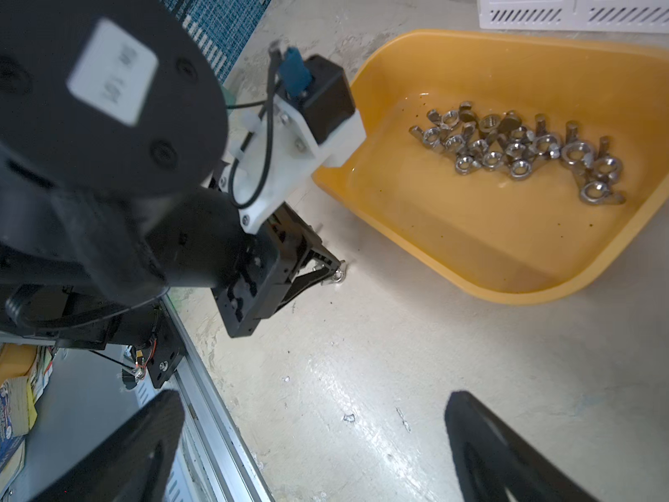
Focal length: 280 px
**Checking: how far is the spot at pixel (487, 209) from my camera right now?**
257 millimeters

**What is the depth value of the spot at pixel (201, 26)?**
557 millimeters

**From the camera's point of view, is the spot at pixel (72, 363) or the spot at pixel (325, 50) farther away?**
the spot at pixel (72, 363)

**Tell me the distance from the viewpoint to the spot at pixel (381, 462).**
239 millimeters

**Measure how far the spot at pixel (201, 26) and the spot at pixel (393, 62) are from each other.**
493 millimeters

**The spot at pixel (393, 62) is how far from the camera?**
295 millimeters

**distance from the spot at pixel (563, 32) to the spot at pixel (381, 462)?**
386 millimeters

